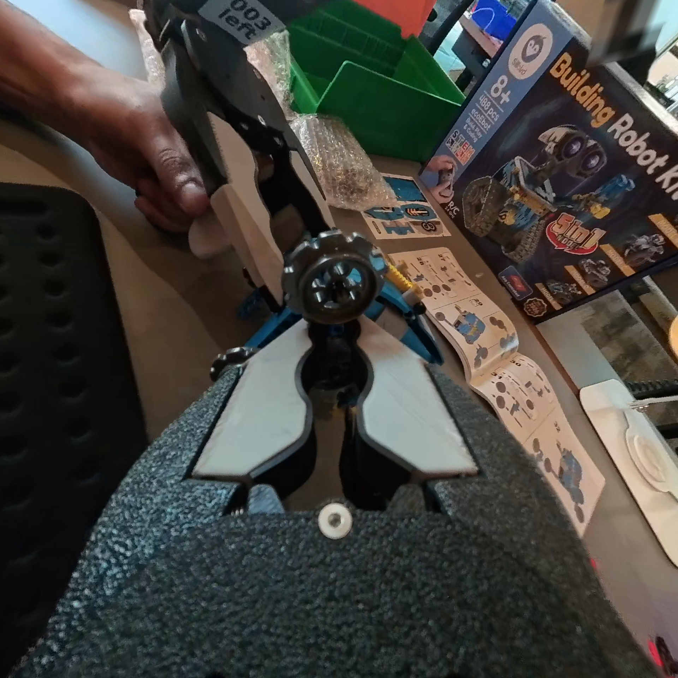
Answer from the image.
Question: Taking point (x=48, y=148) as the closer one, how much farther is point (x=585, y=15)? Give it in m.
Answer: Roughly 1.120 metres.

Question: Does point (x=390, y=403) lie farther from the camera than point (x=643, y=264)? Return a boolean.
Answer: false

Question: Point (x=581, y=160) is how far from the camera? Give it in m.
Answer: It's roughly 0.335 metres from the lens.

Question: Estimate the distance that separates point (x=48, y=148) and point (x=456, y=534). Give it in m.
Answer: Around 0.359 metres.

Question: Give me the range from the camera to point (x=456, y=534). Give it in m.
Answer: It's about 0.049 metres away.

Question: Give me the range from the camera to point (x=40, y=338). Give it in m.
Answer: Around 0.154 metres.

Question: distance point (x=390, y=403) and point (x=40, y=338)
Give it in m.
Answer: Around 0.192 metres.

